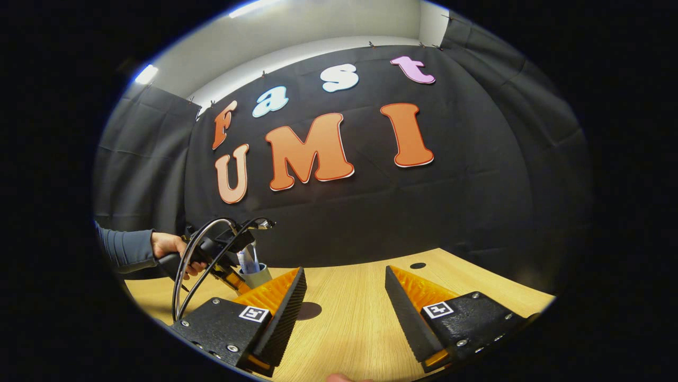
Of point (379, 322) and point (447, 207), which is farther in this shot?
point (447, 207)

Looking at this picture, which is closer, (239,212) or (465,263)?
(465,263)

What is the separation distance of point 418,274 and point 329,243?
13.96 inches

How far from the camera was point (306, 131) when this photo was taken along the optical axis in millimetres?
650

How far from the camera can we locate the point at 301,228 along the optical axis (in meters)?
0.658

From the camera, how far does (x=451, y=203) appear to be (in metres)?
0.513

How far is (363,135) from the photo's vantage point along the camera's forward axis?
59.0 centimetres

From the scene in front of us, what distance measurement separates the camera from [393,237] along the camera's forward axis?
57.2 centimetres

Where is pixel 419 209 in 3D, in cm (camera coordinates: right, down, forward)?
(27.1, 5.3, 54.7)

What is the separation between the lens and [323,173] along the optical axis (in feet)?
2.066

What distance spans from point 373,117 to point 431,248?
0.598 meters

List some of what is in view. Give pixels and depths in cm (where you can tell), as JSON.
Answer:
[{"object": "cable", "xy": [176, 289]}, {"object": "cup", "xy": [257, 276]}, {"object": "coaster", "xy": [312, 310], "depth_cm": 29.7}]

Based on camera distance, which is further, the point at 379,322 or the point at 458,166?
the point at 458,166

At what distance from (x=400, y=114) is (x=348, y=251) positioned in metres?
0.628

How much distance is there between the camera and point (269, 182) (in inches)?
27.53

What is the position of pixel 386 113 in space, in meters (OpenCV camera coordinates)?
(0.173, -0.363, 0.567)

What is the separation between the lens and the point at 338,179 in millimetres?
617

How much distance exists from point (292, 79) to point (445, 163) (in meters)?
0.905
